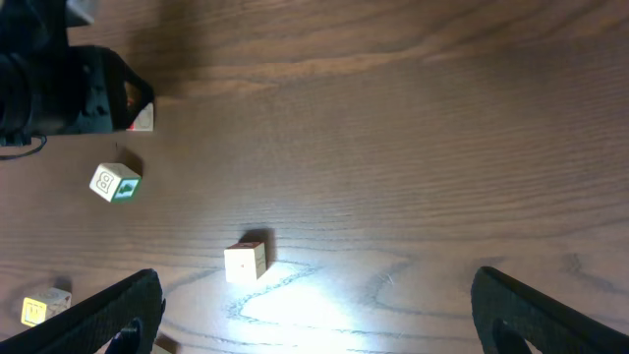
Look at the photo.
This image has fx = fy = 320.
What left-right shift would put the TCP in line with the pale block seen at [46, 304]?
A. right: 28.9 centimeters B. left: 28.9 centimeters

B

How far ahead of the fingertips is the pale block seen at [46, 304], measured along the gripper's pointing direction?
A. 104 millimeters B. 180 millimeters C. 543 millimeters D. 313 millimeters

B

